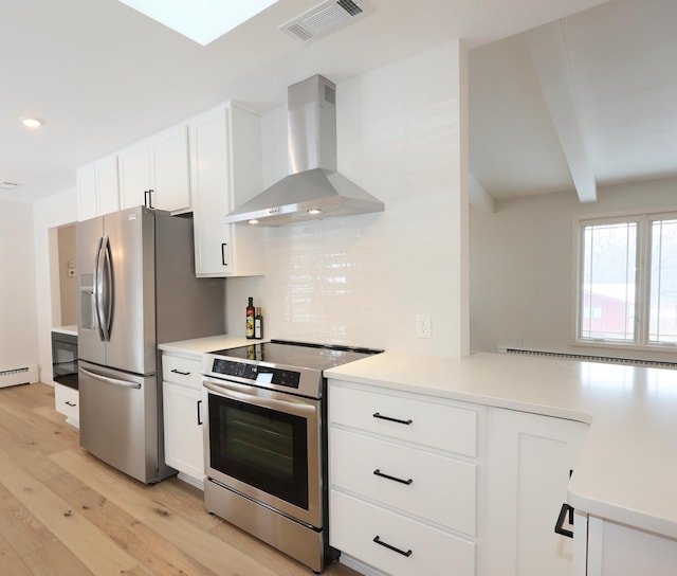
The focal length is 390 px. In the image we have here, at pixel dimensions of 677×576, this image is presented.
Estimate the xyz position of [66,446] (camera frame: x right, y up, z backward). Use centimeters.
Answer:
(-228, -132, -330)

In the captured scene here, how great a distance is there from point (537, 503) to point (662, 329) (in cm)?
508

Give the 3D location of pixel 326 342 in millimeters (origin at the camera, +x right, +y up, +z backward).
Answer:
(-77, -345, -2502)

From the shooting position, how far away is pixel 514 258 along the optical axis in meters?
6.01

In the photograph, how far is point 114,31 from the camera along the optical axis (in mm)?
1785

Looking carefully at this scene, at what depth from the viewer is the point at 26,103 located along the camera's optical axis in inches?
97.3

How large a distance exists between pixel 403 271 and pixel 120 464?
2.35m

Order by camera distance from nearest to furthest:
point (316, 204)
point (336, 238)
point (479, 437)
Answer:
1. point (479, 437)
2. point (316, 204)
3. point (336, 238)

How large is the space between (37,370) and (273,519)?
16.9 feet

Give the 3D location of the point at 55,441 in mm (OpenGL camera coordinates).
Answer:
(-2445, -1321, -3410)

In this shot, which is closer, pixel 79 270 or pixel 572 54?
pixel 572 54

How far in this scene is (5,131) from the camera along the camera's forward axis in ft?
9.58

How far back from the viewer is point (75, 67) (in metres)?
2.08

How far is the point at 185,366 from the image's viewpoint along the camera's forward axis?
96.3 inches

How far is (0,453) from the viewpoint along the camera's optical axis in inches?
124

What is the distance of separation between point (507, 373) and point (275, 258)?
1679 mm

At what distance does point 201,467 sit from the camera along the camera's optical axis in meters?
2.40

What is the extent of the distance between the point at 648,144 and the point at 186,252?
4411 mm

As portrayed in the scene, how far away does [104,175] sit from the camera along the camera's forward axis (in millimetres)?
3539

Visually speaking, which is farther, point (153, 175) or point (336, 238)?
point (153, 175)

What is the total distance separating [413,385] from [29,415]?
4.43 meters

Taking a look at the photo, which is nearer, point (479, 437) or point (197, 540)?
point (479, 437)

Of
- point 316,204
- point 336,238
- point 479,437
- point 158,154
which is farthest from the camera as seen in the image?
point 158,154
